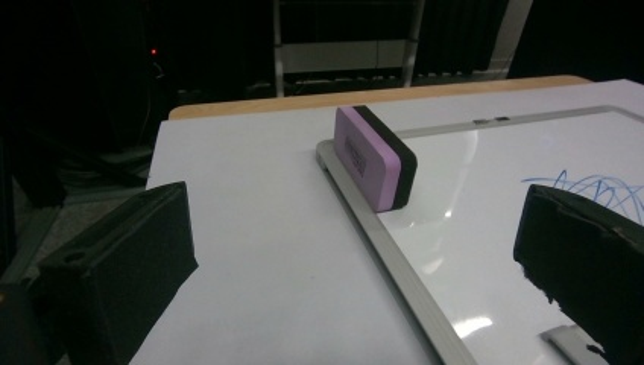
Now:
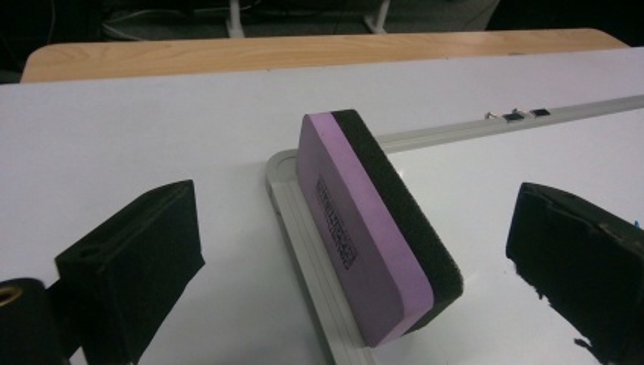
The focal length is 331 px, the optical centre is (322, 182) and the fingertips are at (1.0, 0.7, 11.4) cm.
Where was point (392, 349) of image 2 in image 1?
[391, 216]
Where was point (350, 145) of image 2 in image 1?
[361, 116]
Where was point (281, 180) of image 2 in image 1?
[326, 152]
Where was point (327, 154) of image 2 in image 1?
[349, 120]
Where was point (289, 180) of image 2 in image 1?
[330, 152]
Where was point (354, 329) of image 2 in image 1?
[368, 207]
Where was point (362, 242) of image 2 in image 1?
[366, 150]
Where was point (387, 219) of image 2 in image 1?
[379, 138]
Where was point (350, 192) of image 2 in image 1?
[360, 131]
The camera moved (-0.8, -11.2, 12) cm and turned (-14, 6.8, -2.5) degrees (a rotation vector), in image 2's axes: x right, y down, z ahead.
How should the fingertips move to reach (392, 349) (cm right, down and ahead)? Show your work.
In image 1: (391, 216)
Lens distortion: small
With the camera's turn undone = (391, 216) rotated by (14, -6.8, 2.5) degrees = (351, 137)
Parallax in y = 137 - 349 = -212 px
Pixels from centre = 137 - 182 = -45 px
Depth = (focal length * move down - pixels from centre * move ahead) / parallax = (331 * (-11.2) - (-45) * 12) / (-212) = (-3707.2 - (-540)) / (-212) = -3167.2 / (-212) = 14.9 cm
Right of the camera = (x - centre x) * depth / focal length = (392 - 322) * 14.9 / 331 = 3.2 cm
Down from the camera = (y - centre y) * depth / focal length = (349 - 182) * 14.9 / 331 = 7.5 cm
From the fingertips = (right, down, depth) - fingertips = (3.2, 7.5, 14.9) - (1.0, 0.7, 11.4) = (2.2, 6.8, 3.5) cm
Is that point where the fingertips would close? no
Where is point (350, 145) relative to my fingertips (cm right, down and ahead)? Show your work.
In image 1: (361, 116)
Lens distortion: small
With the camera's turn undone = (361, 116) rotated by (14, -6.8, 2.5) degrees = (328, 28)
Parallax in y = 28 - 145 = -117 px
Pixels from centre = 28 - 182 = -154 px
Depth = (focal length * move down - pixels from centre * move ahead) / parallax = (331 * (-11.2) - (-154) * 12) / (-117) = (-3707.2 - (-1848)) / (-117) = -1859.2 / (-117) = 15.9 cm
Right of the camera = (x - centre x) * depth / focal length = (350 - 322) * 15.9 / 331 = 1.3 cm
Down from the camera = (y - centre y) * depth / focal length = (145 - 182) * 15.9 / 331 = -1.8 cm
From the fingertips = (right, down, depth) - fingertips = (1.3, -1.8, 15.9) - (1.0, 0.7, 11.4) = (0.3, -2.5, 4.5) cm
Is that point where the fingertips would close? no
